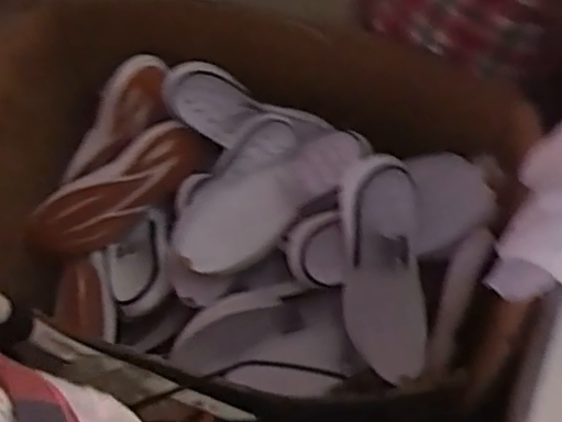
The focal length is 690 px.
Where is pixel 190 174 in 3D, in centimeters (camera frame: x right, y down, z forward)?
(-13.5, -5.5, 104.1)

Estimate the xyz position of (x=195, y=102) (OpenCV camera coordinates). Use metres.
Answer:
(-0.125, -0.158, 1.011)

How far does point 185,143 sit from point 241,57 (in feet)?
0.492

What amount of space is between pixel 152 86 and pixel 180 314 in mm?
344

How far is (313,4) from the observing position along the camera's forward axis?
143.7 cm

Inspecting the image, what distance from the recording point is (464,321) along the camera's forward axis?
2.978 ft

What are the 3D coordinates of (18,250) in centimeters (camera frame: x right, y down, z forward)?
(-41.1, 6.1, 108.8)

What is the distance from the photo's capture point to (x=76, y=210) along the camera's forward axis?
1.065 metres

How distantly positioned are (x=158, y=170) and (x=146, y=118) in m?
0.082

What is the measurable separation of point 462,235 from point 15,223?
0.681m

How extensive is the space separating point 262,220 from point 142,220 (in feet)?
0.723

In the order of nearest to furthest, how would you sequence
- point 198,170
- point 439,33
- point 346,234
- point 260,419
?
point 260,419 → point 439,33 → point 346,234 → point 198,170

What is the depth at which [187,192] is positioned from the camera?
39.83 inches

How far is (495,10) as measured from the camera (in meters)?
0.711

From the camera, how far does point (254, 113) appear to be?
100.2cm

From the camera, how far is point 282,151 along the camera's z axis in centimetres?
97.9

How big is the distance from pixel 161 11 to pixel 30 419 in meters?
0.815

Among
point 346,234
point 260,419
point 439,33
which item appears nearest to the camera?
point 260,419

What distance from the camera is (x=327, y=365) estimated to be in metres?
0.970

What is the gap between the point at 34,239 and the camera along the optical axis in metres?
1.082

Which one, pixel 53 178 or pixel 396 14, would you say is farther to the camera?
pixel 53 178

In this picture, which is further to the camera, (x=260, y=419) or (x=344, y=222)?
(x=344, y=222)

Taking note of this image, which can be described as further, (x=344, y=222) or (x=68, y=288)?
(x=68, y=288)
